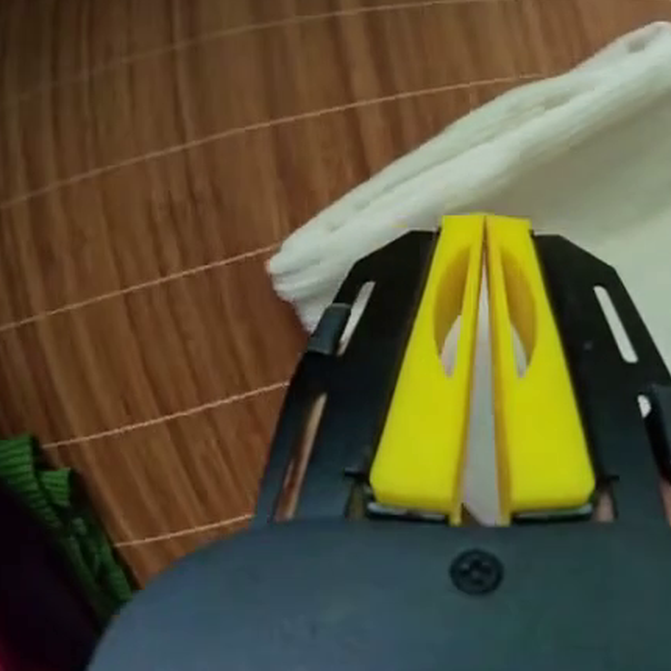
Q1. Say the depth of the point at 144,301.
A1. Depth: 23.3 centimetres.

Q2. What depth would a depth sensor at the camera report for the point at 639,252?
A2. Roughly 22.1 centimetres.

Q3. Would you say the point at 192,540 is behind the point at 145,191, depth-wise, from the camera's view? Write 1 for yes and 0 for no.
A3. 1

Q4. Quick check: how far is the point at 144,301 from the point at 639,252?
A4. Approximately 28.7 centimetres.

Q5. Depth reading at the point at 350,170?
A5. Around 22.8 centimetres.

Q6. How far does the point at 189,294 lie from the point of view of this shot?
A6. Maybe 23.4 centimetres.

